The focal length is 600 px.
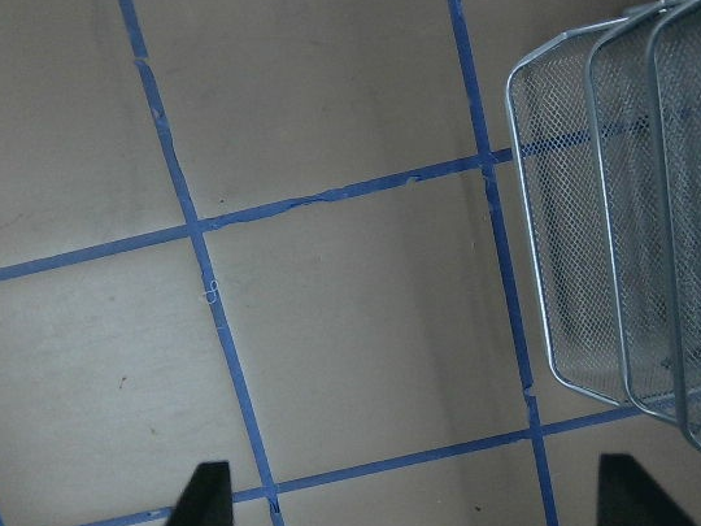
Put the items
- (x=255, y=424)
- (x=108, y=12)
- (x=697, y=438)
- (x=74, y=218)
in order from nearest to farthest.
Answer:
(x=697, y=438), (x=108, y=12), (x=74, y=218), (x=255, y=424)

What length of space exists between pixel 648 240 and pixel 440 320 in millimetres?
178

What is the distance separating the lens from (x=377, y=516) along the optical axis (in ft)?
1.780

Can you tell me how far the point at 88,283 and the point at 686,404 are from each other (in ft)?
1.451

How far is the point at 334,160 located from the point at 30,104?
0.237 metres

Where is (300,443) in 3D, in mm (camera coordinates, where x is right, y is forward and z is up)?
(-43, 528, -157)

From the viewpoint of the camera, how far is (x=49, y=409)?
52.4 centimetres

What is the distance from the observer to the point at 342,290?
1.630 ft

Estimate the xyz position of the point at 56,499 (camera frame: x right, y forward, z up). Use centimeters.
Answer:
(-26.0, 54.3, -20.9)

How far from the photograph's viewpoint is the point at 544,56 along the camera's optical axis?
0.454 m

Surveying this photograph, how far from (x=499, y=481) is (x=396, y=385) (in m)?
0.129

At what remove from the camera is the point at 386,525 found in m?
0.545

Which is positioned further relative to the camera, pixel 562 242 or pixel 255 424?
pixel 255 424

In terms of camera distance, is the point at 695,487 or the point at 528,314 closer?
the point at 528,314

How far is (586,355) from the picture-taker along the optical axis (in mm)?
506

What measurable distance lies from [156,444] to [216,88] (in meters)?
0.305

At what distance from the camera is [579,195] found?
18.67 inches

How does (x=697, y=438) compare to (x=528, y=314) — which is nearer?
(x=697, y=438)

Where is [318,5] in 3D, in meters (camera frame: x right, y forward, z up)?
(-0.024, 0.449, 0.192)

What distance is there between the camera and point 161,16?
17.79 inches

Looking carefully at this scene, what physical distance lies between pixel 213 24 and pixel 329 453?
0.364 m

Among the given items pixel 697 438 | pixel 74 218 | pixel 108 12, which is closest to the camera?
pixel 697 438

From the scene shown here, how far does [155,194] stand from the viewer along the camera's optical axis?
0.482m
